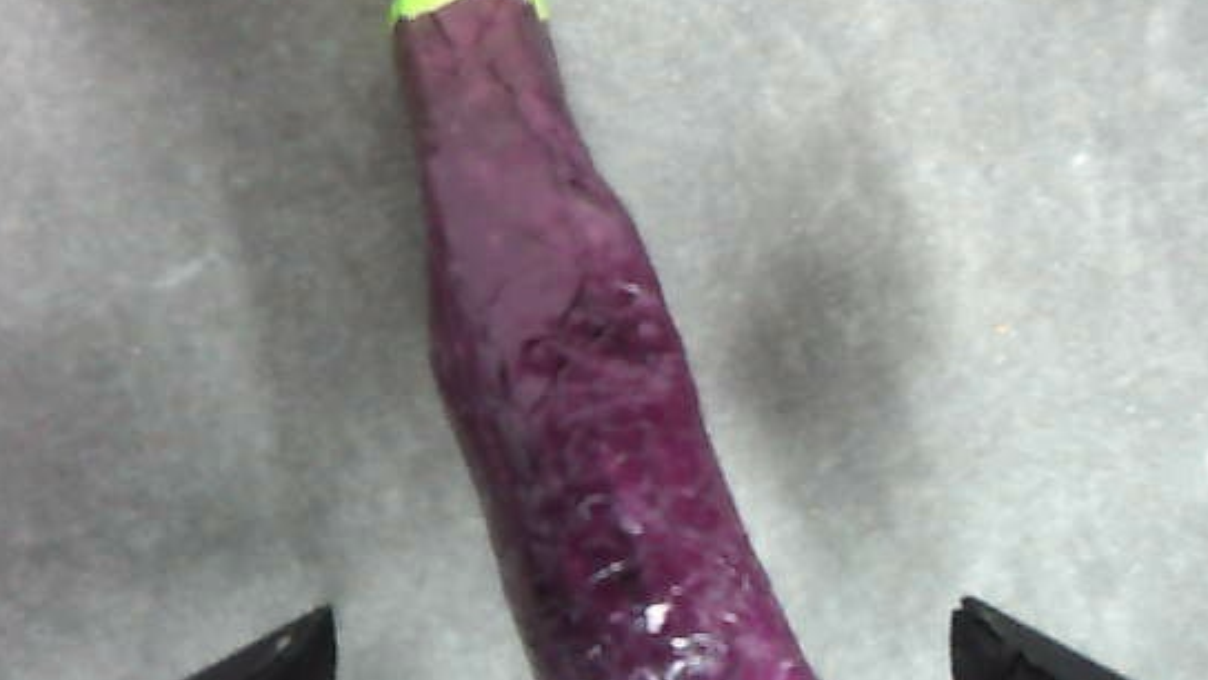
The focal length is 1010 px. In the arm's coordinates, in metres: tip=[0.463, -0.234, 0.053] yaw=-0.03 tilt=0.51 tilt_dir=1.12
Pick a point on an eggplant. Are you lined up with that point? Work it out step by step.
Eggplant: at (618, 565)
Spot straight below the gripper: (644, 636)
Offset right in the image: about -0.005 m
Offset up in the image: about 0.010 m
Image right, in the arm's axes = (cos(yaw), sin(yaw)) = (cos(-0.03), sin(-0.03)) = (1.000, -0.030)
Image up, in the arm's axes = (-sin(yaw), cos(yaw)) = (0.030, 1.000)
Move = offset right * image right + offset up * image up = -0.005 * (1.000, -0.030) + 0.010 * (0.030, 1.000) = (-0.005, 0.010) m
Goal = tip + move = (0.463, -0.234) + (-0.005, 0.010) = (0.458, -0.224) m
Length of the move = sqrt((-0.005)^2 + 0.010^2) = 0.011 m
Lined up (within 0.02 m)? 0.011 < 0.02, so yes
